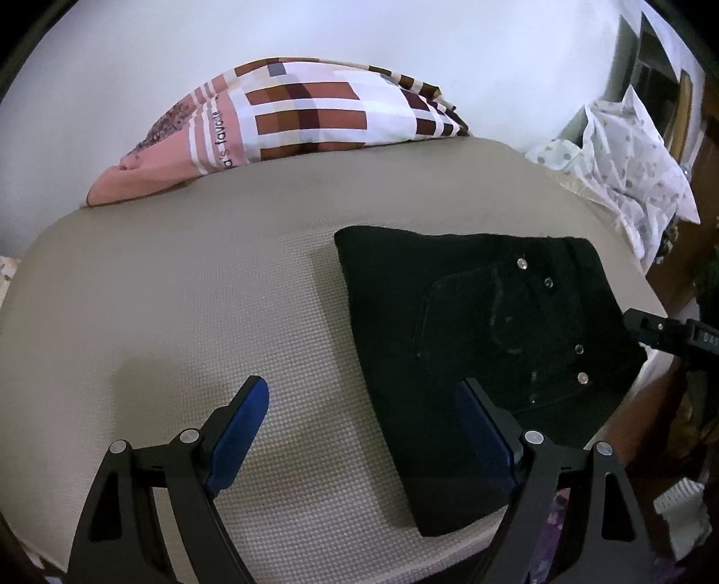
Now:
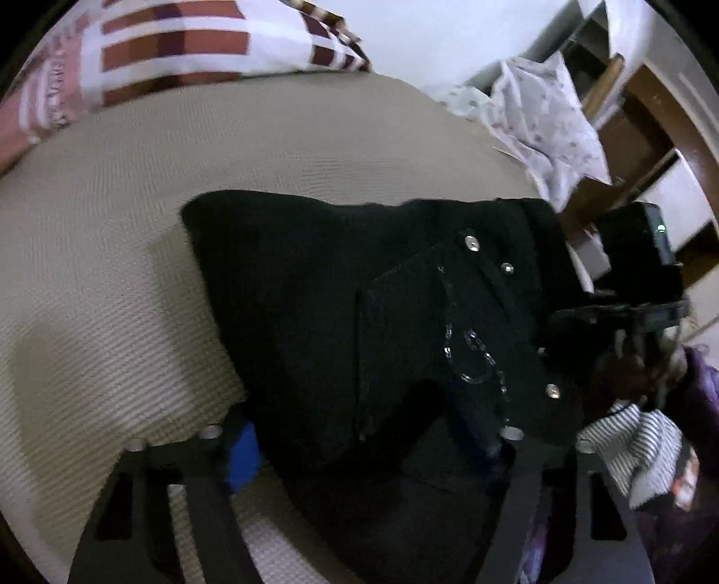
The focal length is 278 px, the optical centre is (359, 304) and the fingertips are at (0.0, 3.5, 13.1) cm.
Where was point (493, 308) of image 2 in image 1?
[533, 310]
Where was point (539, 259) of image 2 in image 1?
[577, 280]
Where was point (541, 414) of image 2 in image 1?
[572, 395]
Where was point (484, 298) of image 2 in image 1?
[528, 303]
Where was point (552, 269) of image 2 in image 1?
[587, 287]
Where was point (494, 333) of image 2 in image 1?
[531, 329]
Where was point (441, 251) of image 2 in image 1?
[496, 269]
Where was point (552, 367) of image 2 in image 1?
[585, 359]
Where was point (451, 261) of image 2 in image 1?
[505, 276]
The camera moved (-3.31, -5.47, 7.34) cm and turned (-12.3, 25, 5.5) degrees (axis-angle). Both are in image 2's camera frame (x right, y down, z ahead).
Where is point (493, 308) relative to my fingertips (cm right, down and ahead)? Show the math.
Match in image 1: (533, 310)
Lens distortion: too large to triangulate
Estimated depth ≈ 15.6 cm
Right of the camera ≈ 8.2 cm
Down from the camera ≈ 0.2 cm
Offset = (right, down, depth) - fingertips = (8.2, 0.2, 15.6) - (0.0, 3.5, 13.1) = (8.2, -3.3, 2.5) cm
Between the fingers? no
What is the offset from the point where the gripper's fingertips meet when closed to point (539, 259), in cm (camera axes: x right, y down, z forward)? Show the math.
Match in image 1: (577, 280)
Lens distortion: too large to triangulate
Estimated depth ≈ 19.2 cm
Right of the camera ≈ 14.8 cm
Down from the camera ≈ -3.7 cm
Offset = (right, down, depth) - fingertips = (14.8, -3.7, 19.2) - (0.0, 3.5, 13.1) = (14.8, -7.2, 6.1) cm
Between the fingers? no
